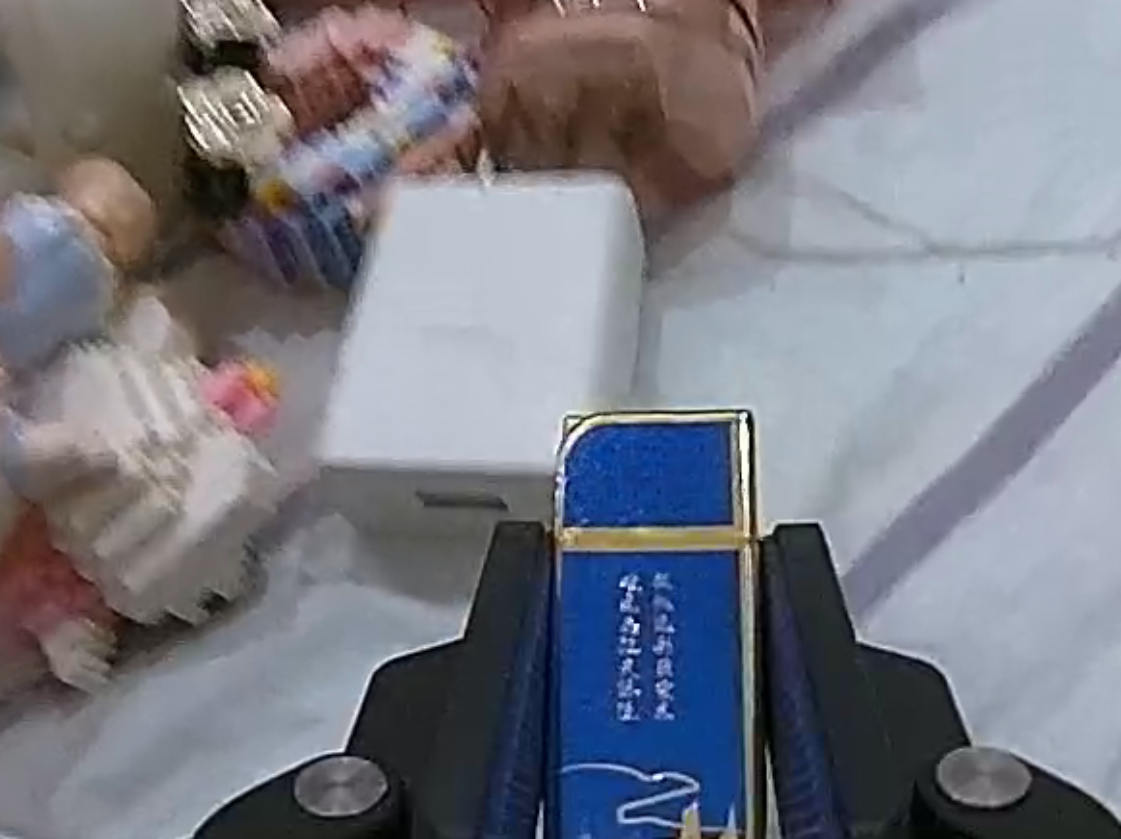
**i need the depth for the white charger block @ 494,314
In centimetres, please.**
16.1 cm from the camera.

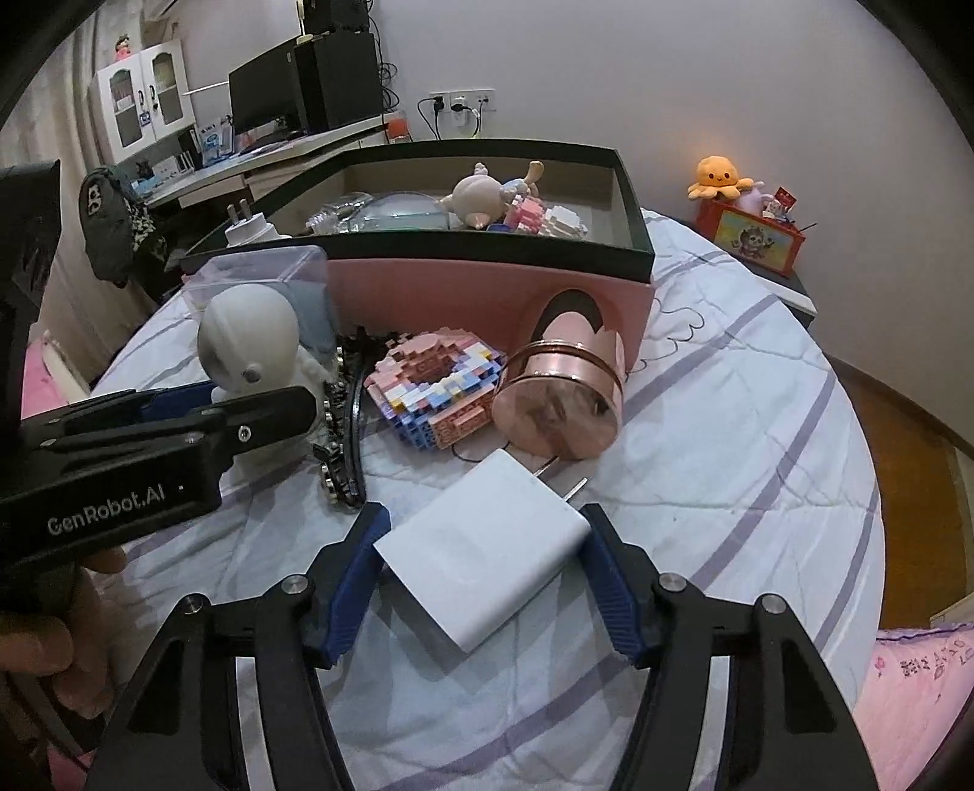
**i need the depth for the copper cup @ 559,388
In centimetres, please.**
11.3 cm from the camera.

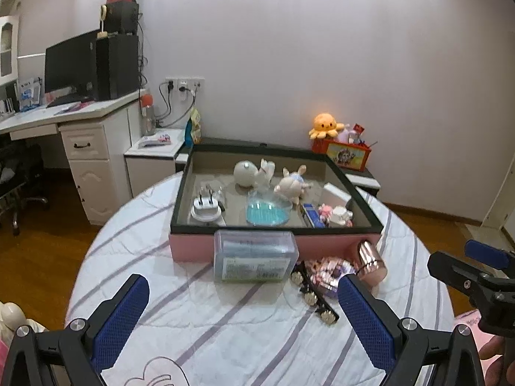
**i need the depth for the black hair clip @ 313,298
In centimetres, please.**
23.5 cm from the camera.

